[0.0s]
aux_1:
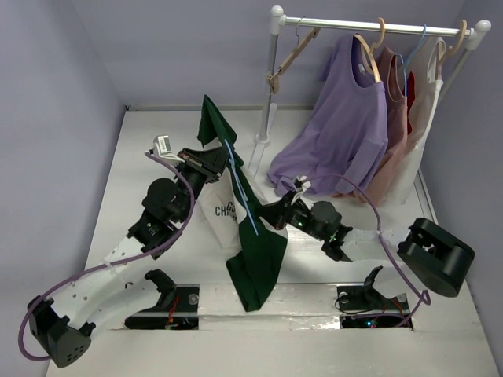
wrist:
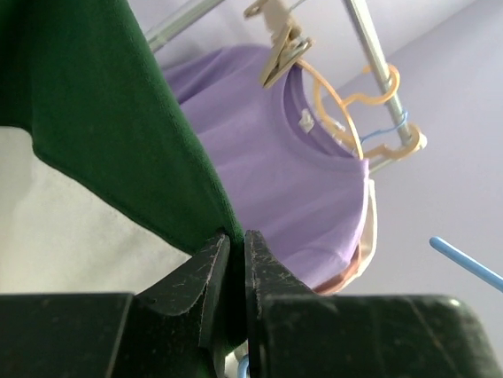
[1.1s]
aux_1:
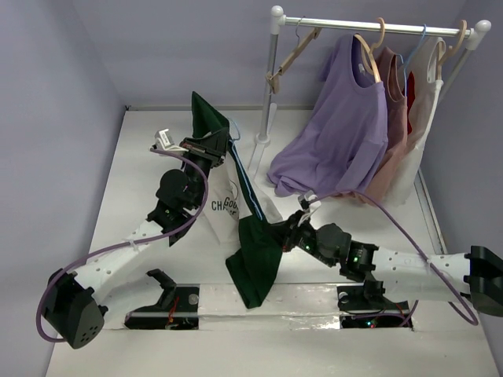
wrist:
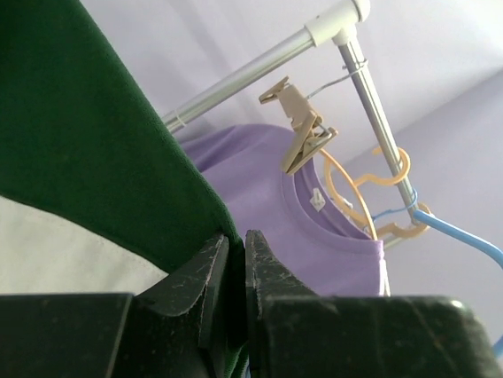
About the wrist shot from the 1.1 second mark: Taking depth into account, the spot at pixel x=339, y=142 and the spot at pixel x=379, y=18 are 30.6 centimetres apart.
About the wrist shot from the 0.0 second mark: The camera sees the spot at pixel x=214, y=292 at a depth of 8.1 centimetres.
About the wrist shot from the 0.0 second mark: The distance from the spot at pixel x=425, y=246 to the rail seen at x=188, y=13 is 63.0 centimetres.
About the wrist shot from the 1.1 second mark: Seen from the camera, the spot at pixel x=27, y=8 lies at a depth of 16.5 centimetres.
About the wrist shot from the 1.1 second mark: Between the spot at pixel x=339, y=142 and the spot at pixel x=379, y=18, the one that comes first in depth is the spot at pixel x=379, y=18.
